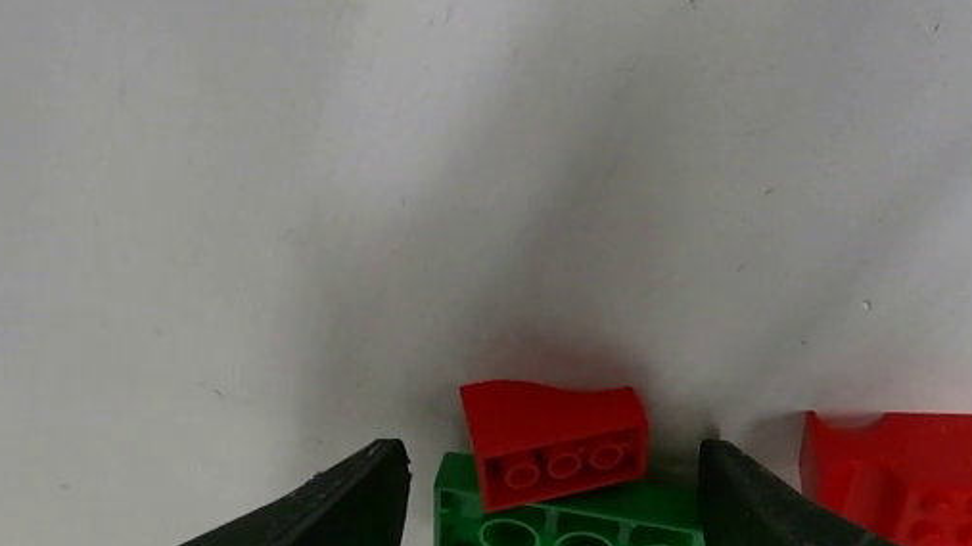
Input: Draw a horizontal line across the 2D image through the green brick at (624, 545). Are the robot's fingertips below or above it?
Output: In the 2D image, the robot's fingertips are above the green brick at (624, 545).
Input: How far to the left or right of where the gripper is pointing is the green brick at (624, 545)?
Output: Should be 0.016 metres right.
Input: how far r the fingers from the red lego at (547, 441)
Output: Around 0.018 metres to the red lego at (547, 441).
